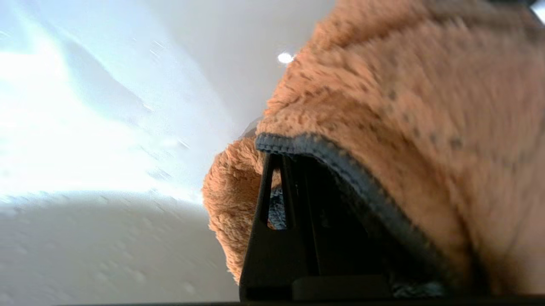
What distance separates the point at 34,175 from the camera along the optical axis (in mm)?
186

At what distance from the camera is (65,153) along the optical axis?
180 mm

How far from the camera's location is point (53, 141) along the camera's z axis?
0.17 meters

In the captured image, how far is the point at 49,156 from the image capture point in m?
0.18

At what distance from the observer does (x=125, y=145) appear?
7.16 inches

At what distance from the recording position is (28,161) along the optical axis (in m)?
0.18
